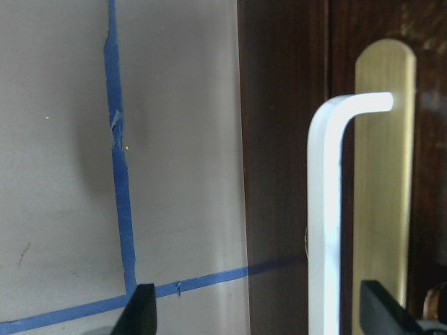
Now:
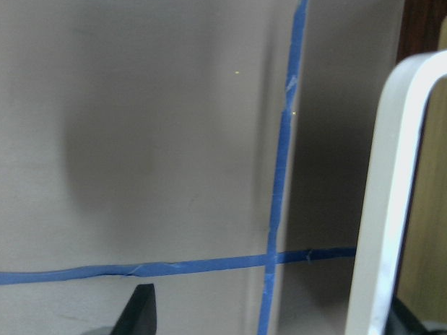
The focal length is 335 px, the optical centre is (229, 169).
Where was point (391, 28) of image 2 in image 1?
[225, 44]
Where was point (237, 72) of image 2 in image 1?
[47, 117]
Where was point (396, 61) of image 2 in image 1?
[238, 76]
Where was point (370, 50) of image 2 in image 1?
[205, 70]
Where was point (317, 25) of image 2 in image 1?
[134, 55]
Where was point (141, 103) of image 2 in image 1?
out of view
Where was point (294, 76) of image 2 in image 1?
[117, 111]
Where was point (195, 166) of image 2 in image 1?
[18, 219]
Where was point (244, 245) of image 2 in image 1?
[97, 289]
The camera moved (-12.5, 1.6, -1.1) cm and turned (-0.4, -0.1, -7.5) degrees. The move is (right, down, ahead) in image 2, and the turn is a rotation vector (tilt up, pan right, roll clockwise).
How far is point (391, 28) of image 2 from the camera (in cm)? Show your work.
In image 1: (225, 44)
Lens distortion: small
Corrected for the turn = (225, 44) rotated by (0.4, 0.1, 7.5) degrees = (242, 42)
Disparity in x = 242 - 391 = -149 px
Pixels from centre = 242 - 229 = 13 px
Depth = (focal length * move right - pixels from centre * move ahead) / disparity = (335 * (-12.5) - 13 * (-1.1)) / (-149) = (-4187.5 - (-14.3)) / (-149) = -4173.2 / (-149) = 28.0 cm
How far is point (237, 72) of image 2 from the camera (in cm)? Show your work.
In image 1: (47, 117)
Lens distortion: small
Corrected for the turn = (47, 117) rotated by (0.4, 0.1, 7.5) degrees = (56, 91)
Disparity in x = 56 - 237 = -181 px
Pixels from centre = 56 - 229 = -173 px
Depth = (focal length * move right - pixels from centre * move ahead) / disparity = (335 * (-12.5) - (-173) * (-1.1)) / (-181) = (-4187.5 - 190.3) / (-181) = -4377.8 / (-181) = 24.2 cm
